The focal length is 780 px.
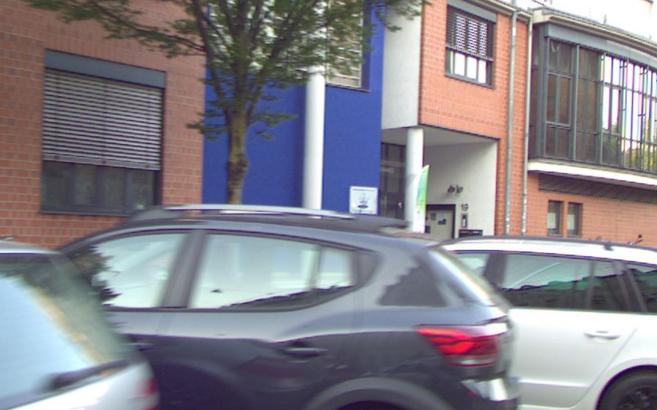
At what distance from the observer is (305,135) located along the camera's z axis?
17.3 metres

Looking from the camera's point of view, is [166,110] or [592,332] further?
[166,110]

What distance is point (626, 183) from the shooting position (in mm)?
27763

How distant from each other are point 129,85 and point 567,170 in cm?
1519

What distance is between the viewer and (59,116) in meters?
12.3

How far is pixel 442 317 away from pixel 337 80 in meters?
15.1

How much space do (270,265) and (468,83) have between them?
17.5 meters

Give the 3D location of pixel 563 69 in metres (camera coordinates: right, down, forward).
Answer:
(6.63, -3.71, 23.42)

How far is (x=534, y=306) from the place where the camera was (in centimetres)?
677

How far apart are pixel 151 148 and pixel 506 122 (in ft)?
38.2

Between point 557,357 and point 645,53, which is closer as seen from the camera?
point 557,357

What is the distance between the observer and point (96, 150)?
12.8m

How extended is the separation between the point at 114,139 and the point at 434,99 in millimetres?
9186

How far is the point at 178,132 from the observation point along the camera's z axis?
45.7ft

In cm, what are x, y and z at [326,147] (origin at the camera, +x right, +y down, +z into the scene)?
(-7, -124, 1783)

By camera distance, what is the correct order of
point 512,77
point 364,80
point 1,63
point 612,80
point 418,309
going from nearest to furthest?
point 418,309 → point 1,63 → point 364,80 → point 512,77 → point 612,80

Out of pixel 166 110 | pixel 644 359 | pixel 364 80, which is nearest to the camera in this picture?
pixel 644 359

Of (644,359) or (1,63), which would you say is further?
(1,63)

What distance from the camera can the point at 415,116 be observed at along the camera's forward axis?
64.1 ft

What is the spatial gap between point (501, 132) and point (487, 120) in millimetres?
794

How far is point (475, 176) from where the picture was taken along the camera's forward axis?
2261 centimetres

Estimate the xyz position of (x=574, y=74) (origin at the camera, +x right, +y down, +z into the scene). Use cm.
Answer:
(700, -360, 2364)

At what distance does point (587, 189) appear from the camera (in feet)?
84.3
